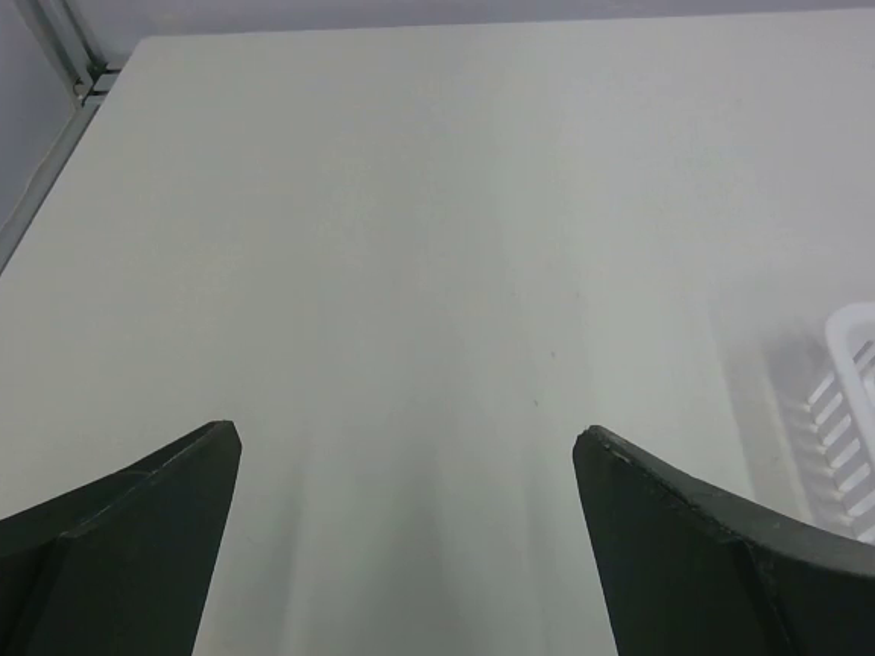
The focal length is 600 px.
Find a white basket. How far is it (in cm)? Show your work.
Pixel: (851, 466)
Edges: (841, 310), (841, 521)
Size in pixels = 521 - 310 = 211 px
Actual size: about 8.0 cm
Depth = focal length * actual size / size in pixels = 600 * 8.0 / 211 = 22.7 cm
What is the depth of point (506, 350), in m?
0.28
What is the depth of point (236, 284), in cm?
31.7
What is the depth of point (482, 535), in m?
0.23
